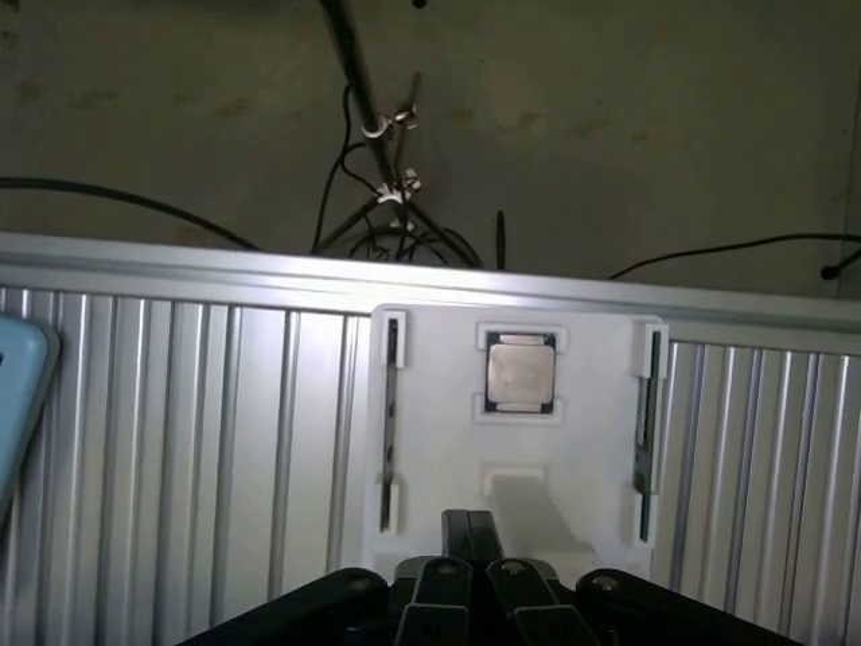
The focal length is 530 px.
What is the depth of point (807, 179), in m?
1.220
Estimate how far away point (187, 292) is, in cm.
35.7
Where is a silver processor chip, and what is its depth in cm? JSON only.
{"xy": [521, 360], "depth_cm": 34.0}
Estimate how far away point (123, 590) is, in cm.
36.1
